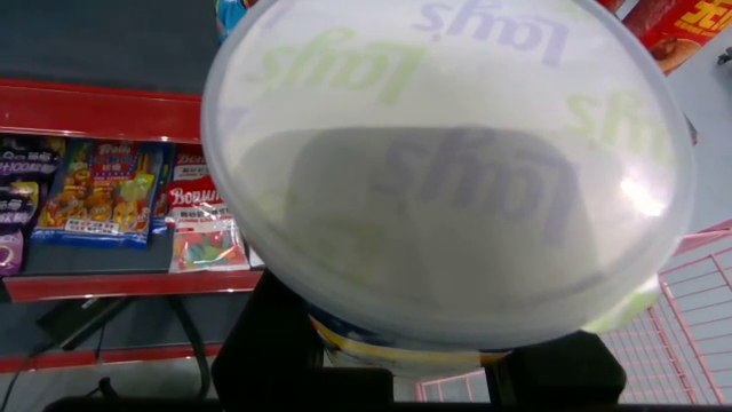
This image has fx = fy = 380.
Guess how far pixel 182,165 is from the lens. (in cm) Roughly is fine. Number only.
71

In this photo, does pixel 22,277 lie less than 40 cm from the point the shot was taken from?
no

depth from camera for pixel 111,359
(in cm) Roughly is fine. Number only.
90

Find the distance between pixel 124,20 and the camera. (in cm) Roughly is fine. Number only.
33

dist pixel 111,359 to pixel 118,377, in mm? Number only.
47

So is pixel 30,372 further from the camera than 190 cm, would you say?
no

